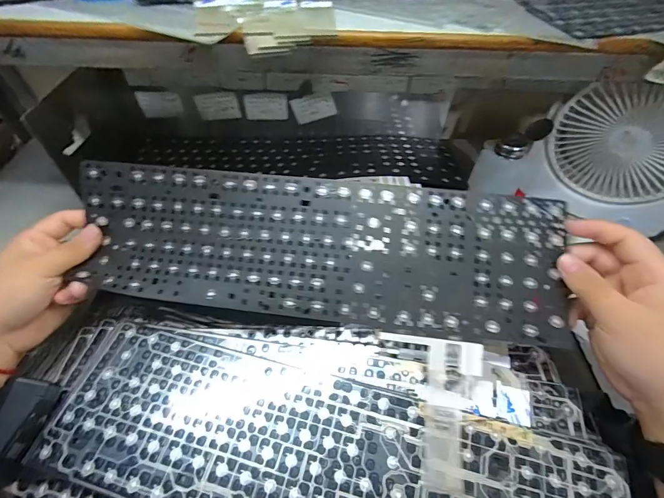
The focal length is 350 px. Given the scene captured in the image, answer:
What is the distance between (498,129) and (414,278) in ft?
1.55

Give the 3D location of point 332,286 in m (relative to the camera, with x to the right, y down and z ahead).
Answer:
(0.000, 0.032, 0.298)

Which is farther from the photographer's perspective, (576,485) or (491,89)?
(491,89)

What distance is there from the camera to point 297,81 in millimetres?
482

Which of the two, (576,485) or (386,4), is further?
(386,4)

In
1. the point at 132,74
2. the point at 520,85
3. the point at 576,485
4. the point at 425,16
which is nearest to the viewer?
the point at 576,485

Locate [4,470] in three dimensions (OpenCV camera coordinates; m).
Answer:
(-0.239, 0.162, 0.256)

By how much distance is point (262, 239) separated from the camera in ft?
1.03

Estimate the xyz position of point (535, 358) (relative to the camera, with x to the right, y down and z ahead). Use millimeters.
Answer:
(178, 96, 306)

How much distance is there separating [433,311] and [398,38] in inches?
8.95

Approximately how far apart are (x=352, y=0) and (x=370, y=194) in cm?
18.5

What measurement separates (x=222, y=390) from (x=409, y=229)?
0.21 metres

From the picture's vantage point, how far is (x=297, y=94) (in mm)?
499

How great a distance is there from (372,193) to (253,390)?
0.20m

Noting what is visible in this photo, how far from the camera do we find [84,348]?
322mm

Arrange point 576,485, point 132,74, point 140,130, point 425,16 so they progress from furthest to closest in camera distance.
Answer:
point 140,130
point 132,74
point 425,16
point 576,485

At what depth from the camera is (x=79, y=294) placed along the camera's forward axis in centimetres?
30.4

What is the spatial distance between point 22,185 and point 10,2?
0.32 metres

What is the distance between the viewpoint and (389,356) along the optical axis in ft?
1.00

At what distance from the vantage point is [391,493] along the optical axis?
9.88 inches

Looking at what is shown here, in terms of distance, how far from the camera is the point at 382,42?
0.957ft

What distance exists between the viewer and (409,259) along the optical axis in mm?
296

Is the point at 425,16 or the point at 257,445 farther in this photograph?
the point at 425,16
